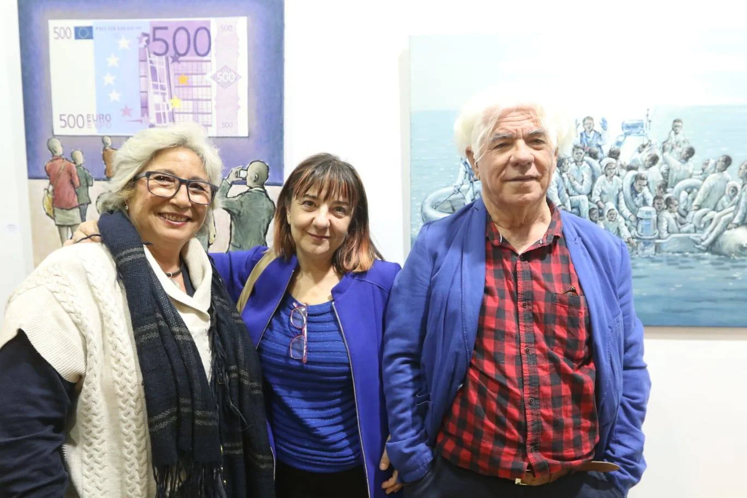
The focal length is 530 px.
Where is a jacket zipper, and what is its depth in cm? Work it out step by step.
Pixel: (258, 347)
Edges: (273, 479), (294, 270)
Span in the image = √((294 − 273)² + (479 − 270)²) = 210 px
True span ≈ 39.8 cm
Depth = focal length × true span / span in the image = 530 × 39.8 / 210 = 100.4 cm
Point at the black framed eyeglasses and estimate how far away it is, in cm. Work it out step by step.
Pixel: (176, 184)
Edges: (132, 178), (214, 194)
Span in the image = √((214 − 132)² + (194 − 178)²) = 84 px
True span ≈ 14.3 cm
Depth = focal length × true span / span in the image = 530 × 14.3 / 84 = 90.2 cm
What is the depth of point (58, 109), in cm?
127.5
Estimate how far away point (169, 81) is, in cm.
124.2
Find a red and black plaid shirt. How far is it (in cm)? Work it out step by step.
Pixel: (526, 367)
Edges: (513, 479), (550, 205)
Span in the image = √((550 − 513)² + (479 − 205)²) = 276 px
True span ≈ 46.2 cm
Depth = focal length × true span / span in the image = 530 × 46.2 / 276 = 88.7 cm
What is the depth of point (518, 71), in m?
1.175
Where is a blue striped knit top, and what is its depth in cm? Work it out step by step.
Pixel: (310, 392)
Edges: (288, 292), (325, 472)
Span in the image = √((325 − 288)² + (472 − 292)²) = 184 px
True span ≈ 34.8 cm
Depth = focal length × true span / span in the image = 530 × 34.8 / 184 = 100.2 cm
